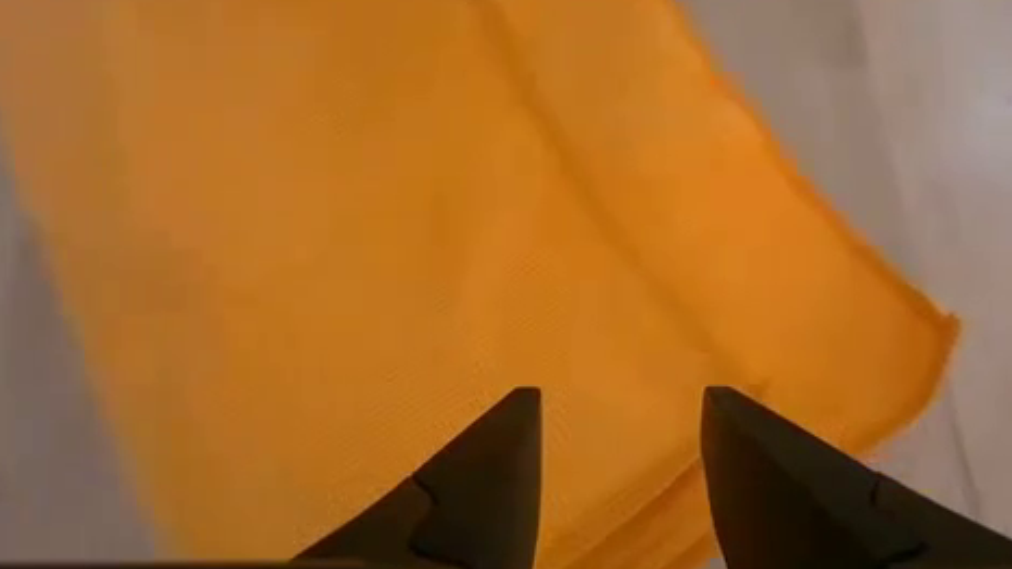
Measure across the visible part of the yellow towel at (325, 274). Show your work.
Real size ≈ 19.0 cm
Opposite edges: (114, 427), (680, 20)
Size in the image = √((680 − 114)² + (427 − 20)²) = 697 px
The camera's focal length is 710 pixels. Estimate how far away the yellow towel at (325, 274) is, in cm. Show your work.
Depth = focal length × real size ÷ size in the image = 710 × 19.0 ÷ 697 = 19.4 cm
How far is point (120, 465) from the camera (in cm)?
15.0
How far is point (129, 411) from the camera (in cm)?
15.4
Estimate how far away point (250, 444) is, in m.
0.151
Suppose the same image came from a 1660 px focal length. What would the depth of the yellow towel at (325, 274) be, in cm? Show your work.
Depth = focal length × real size ÷ size in the image = 1660 × 19.0 ÷ 697 = 45.3 cm
